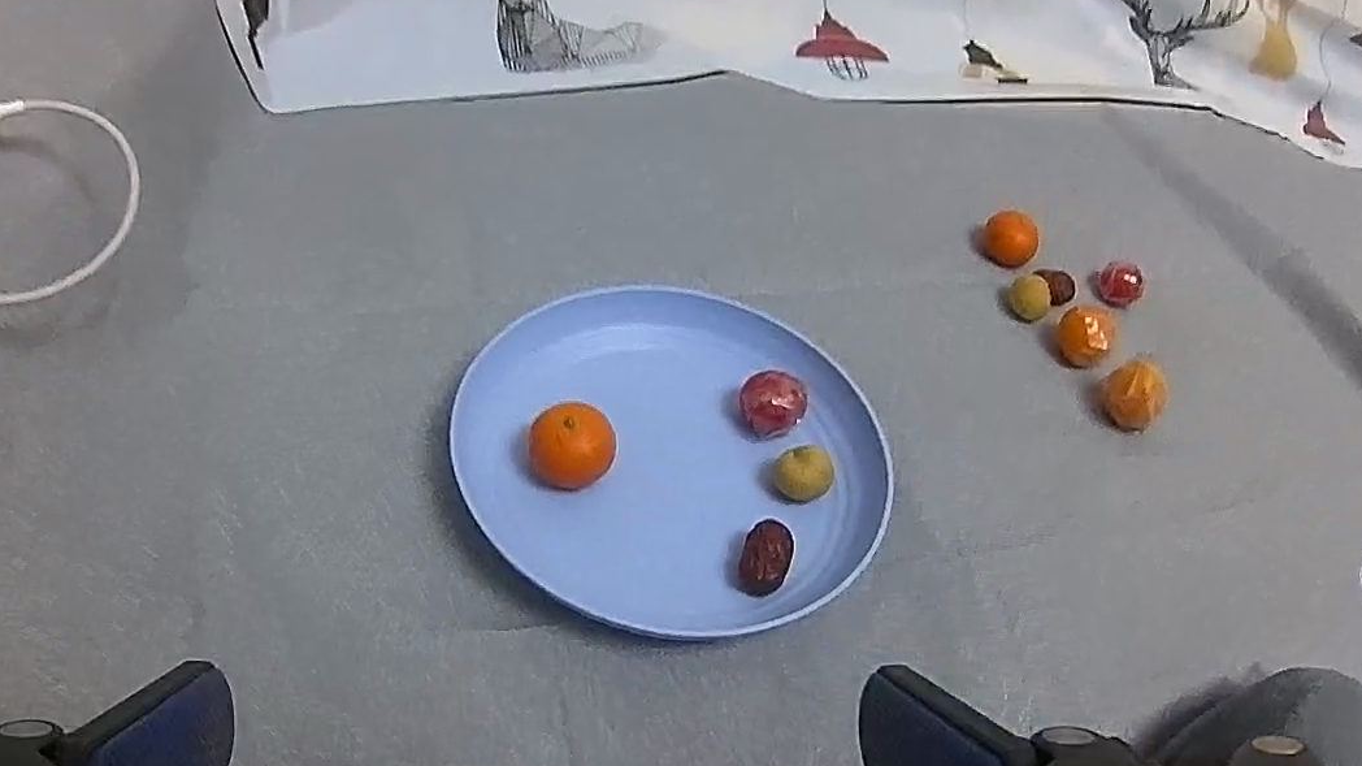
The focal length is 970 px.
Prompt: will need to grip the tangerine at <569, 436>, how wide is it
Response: 37 mm

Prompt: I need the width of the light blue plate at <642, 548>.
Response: 198 mm

